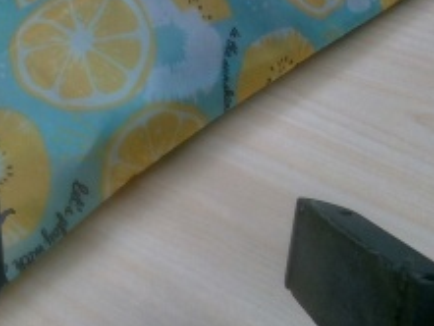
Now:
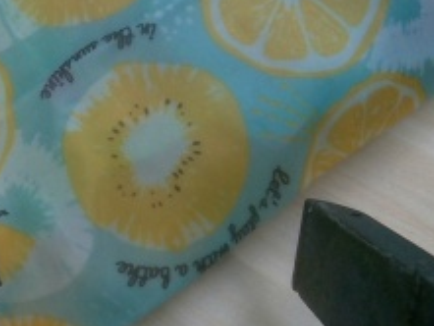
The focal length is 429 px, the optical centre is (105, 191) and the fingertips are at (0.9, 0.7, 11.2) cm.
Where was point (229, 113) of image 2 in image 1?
[35, 142]
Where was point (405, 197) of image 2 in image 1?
[205, 198]
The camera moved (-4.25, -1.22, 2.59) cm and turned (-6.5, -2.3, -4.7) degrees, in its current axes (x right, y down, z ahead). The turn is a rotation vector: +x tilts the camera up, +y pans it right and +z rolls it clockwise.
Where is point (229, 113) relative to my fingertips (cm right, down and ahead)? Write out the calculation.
Match in image 1: (35, 142)
Lens distortion: small
Corrected for the turn = (35, 142) rotated by (6.5, 2.3, 4.7) degrees = (58, 87)
Shift in x = 58 − 229 = -171 px
Pixels from centre = 58 − 105 = -47 px
Depth = (focal length × move right − pixels from centre × move ahead) ÷ shift = (429 × (-4.25) − (-47) × 2.59) ÷ (-171) = (-1823.25 − (-121.73)) ÷ (-171) = -1701.52 ÷ (-171) = 10.0 cm
Right of the camera = (x − centre x) × depth ÷ focal length = (229 − 105) × 10.0 ÷ 429 = 2.9 cm
Down from the camera = (y − centre y) × depth ÷ focal length = (113 − 191) × 10.0 ÷ 429 = -1.8 cm
From the fingertips = (right, down, depth) − fingertips = (2.9, -1.8, 10.0) − (0.9, 0.7, 11.2) = (2.0, -2.5, -1.2) cm
Between the fingers? no
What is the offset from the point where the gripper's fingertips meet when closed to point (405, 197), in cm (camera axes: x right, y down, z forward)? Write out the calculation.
Match in image 1: (205, 198)
Lens distortion: small
Corrected for the turn = (205, 198) rotated by (6.5, 2.3, 4.7) degrees = (225, 158)
Shift in x = 225 − 405 = -180 px
Pixels from centre = 225 − 105 = 120 px
Depth = (focal length × move right − pixels from centre × move ahead) ÷ shift = (429 × (-4.25) − 120 × 2.59) ÷ (-180) = (-1823.25 − 310.8) ÷ (-180) = -2134.05 ÷ (-180) = 11.9 cm
Right of the camera ≈ 8.5 cm
Down from the camera ≈ 0.2 cm
From the fingertips = (right, down, depth) − fingertips = (8.5, 0.2, 11.9) − (0.9, 0.7, 11.2) = (7.6, -0.5, 0.7) cm
Between the fingers? no
